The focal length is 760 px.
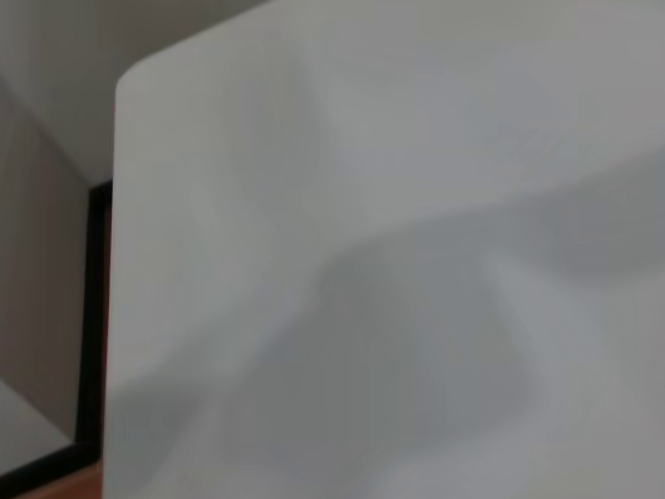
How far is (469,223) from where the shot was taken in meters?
0.36

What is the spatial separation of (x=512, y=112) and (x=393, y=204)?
0.256 feet

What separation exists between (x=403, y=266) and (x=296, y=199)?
0.09 meters

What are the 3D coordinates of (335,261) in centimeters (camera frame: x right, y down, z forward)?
(0.2, 0.6, 38.1)

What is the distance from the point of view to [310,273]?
382mm

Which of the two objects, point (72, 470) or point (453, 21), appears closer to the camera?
point (453, 21)

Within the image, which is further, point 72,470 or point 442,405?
point 72,470

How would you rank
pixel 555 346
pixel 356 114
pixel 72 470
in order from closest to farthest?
1. pixel 555 346
2. pixel 356 114
3. pixel 72 470

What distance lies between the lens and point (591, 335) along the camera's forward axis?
0.30 metres

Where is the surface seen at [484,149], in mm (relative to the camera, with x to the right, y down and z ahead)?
(77, -50, 385)

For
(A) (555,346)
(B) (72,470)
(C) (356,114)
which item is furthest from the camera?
(B) (72,470)

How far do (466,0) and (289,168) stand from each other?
154 mm

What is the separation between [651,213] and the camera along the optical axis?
32.3 cm

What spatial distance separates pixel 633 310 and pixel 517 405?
5.9cm

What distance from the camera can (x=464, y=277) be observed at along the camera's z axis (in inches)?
13.52

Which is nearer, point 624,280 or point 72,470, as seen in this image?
point 624,280

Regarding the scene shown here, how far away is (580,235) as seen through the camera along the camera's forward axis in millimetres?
331

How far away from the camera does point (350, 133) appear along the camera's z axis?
0.44 metres

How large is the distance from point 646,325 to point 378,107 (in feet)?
0.68

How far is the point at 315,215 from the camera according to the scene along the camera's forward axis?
40.7cm

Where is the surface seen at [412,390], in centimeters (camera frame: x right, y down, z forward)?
(3.4, 6.0, 31.8)

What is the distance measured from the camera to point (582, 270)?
1.049ft

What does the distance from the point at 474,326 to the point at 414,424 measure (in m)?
0.05
